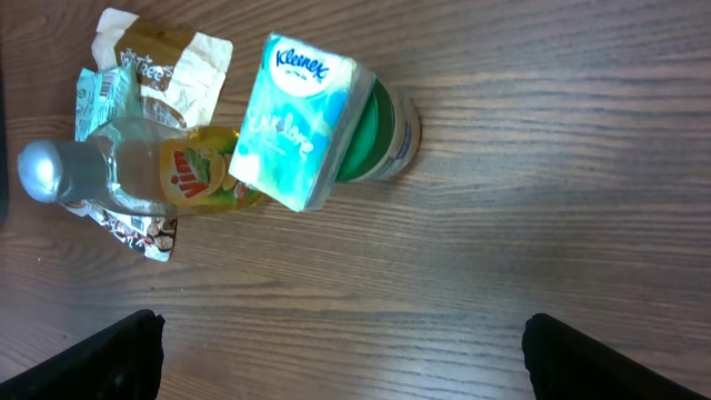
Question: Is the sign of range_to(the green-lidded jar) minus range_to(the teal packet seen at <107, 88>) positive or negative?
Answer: negative

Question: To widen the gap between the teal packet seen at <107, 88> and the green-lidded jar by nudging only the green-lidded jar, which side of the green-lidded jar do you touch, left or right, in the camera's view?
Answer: left

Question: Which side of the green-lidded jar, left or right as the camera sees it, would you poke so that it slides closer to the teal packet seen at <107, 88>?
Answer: right

